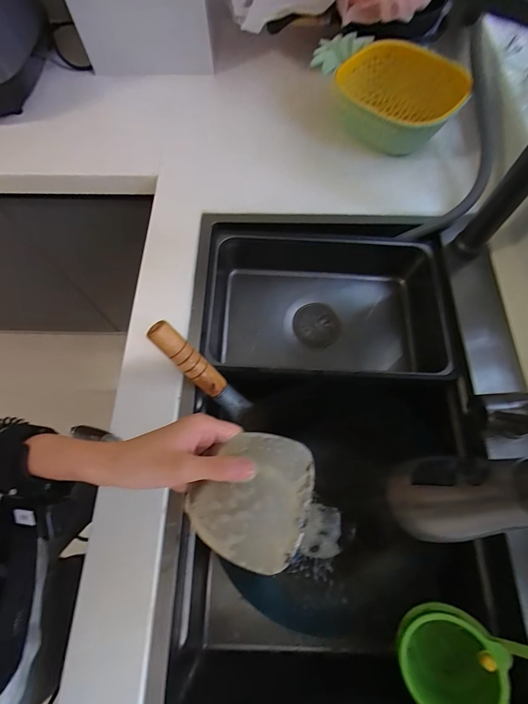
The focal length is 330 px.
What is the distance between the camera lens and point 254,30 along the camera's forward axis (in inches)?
23.65

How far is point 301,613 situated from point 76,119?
3.156 ft

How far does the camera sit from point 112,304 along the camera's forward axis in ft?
3.591

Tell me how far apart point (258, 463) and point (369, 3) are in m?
0.793

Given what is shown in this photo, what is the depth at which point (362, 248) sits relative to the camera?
1.901ft

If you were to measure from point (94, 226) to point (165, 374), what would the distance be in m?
0.519

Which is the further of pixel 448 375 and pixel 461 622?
pixel 448 375

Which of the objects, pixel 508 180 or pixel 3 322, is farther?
pixel 3 322

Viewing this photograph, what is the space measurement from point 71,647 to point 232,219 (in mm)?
637

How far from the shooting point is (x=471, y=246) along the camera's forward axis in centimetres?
51.0

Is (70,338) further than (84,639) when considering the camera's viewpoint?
Yes

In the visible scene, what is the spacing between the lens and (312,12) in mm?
583

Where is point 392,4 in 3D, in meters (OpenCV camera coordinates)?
(0.221, -0.596, 0.570)

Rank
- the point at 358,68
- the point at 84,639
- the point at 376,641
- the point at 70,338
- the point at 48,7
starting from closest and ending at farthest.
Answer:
the point at 84,639 < the point at 376,641 < the point at 358,68 < the point at 48,7 < the point at 70,338

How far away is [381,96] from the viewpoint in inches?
25.23

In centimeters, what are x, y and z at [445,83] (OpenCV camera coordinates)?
(32.0, -47.3, 58.6)

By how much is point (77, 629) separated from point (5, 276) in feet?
2.910

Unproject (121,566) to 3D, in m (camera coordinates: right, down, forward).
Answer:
(-0.202, 0.306, 0.472)

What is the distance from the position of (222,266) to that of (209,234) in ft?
0.221

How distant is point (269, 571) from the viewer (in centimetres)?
24.7

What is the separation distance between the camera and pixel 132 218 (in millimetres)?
749

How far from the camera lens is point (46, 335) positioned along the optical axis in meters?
1.360

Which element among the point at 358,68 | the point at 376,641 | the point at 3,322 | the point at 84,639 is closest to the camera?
the point at 84,639
